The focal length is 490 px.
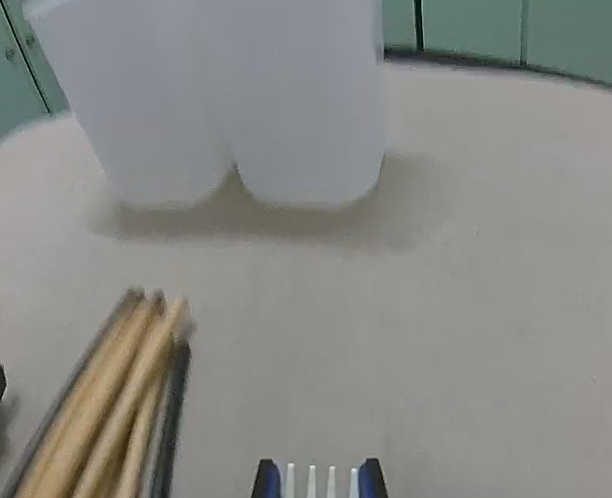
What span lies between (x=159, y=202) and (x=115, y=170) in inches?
1.16

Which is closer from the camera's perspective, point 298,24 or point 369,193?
point 298,24

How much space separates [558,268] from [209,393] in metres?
0.142

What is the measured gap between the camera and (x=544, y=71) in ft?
4.719

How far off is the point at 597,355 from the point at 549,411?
0.102ft

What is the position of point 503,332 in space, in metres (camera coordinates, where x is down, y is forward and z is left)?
(0.027, 0.158, -0.069)

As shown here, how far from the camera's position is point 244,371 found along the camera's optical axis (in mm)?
163

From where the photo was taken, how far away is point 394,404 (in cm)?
14.5

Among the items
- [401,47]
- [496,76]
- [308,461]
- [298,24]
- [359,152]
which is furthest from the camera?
[401,47]

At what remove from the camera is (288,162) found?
0.211 meters

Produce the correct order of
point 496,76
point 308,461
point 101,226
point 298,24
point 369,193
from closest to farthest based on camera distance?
point 308,461 → point 298,24 → point 369,193 → point 101,226 → point 496,76

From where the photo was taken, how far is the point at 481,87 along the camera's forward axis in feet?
1.005

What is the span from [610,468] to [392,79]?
0.285 meters

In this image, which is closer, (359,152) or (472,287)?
(472,287)

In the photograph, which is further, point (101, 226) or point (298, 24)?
point (101, 226)

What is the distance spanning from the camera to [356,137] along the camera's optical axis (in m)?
0.198

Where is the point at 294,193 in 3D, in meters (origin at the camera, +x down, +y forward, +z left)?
(-0.026, 0.222, 0.005)

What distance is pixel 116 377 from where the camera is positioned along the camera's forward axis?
165mm

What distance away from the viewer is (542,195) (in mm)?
212

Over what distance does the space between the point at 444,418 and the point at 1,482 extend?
162 millimetres

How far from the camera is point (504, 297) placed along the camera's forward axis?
0.558 ft

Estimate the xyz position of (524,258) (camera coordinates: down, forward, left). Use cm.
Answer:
(0.1, 18.3, -8.7)

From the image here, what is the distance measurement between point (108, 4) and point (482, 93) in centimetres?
23.3
